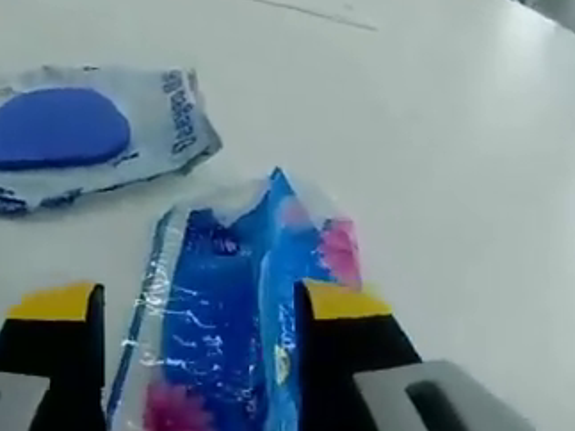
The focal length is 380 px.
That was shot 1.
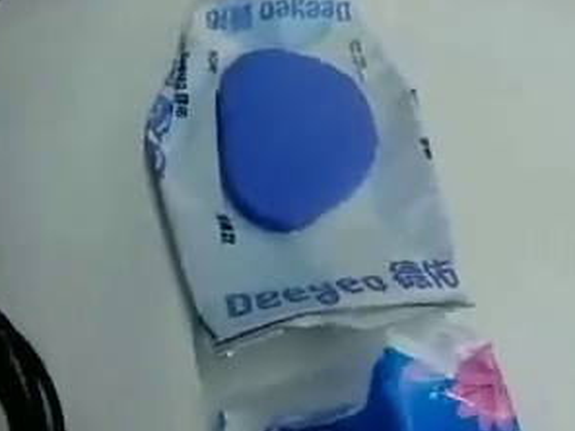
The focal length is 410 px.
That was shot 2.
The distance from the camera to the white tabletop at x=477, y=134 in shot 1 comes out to 12.7 in.
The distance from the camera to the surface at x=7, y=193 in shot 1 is 7.1 in.
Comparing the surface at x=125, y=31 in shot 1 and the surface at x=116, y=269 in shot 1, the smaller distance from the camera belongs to the surface at x=116, y=269 in shot 1.
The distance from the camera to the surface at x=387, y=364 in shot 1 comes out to 3.1 in.
